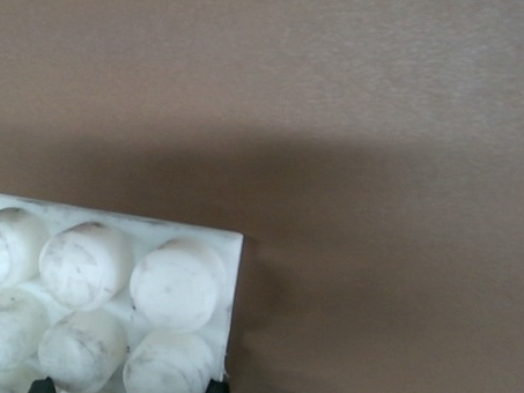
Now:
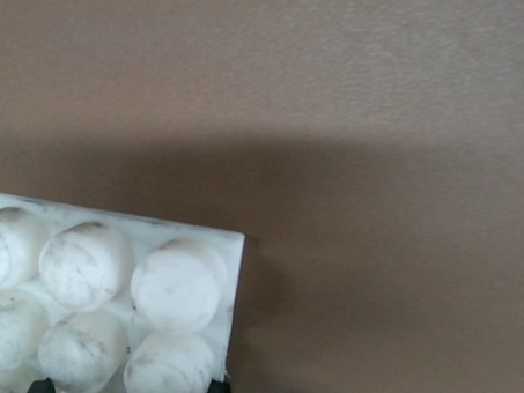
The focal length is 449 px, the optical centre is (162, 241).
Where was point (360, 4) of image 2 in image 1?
[296, 30]
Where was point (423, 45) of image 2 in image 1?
[352, 73]
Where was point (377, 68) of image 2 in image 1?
[310, 91]
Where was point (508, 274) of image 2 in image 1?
[421, 292]
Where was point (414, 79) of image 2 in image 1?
[343, 104]
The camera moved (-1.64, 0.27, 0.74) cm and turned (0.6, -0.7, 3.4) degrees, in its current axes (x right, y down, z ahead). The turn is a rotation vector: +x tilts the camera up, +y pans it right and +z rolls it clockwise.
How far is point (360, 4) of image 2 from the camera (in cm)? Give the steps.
In image 1: (296, 30)
Lens distortion: small
Corrected for the turn = (296, 30) rotated by (-0.6, 0.7, -3.4) degrees = (289, 27)
Parallax in x = 289 - 360 = -71 px
Pixels from centre = 289 - 162 = 127 px
Depth = (focal length * move right - pixels from centre * move ahead) / parallax = (449 * (-1.64) - 127 * 0.74) / (-71) = (-736.36 - 93.98) / (-71) = -830.34 / (-71) = 11.7 cm
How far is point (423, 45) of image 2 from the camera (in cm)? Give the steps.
In image 1: (352, 73)
Lens distortion: small
Corrected for the turn = (352, 73) rotated by (-0.6, 0.7, -3.4) degrees = (348, 66)
Parallax in x = 348 - 423 = -75 px
Pixels from centre = 348 - 162 = 186 px
Depth = (focal length * move right - pixels from centre * move ahead) / parallax = (449 * (-1.64) - 186 * 0.74) / (-75) = (-736.36 - 137.64) / (-75) = -874 / (-75) = 11.7 cm
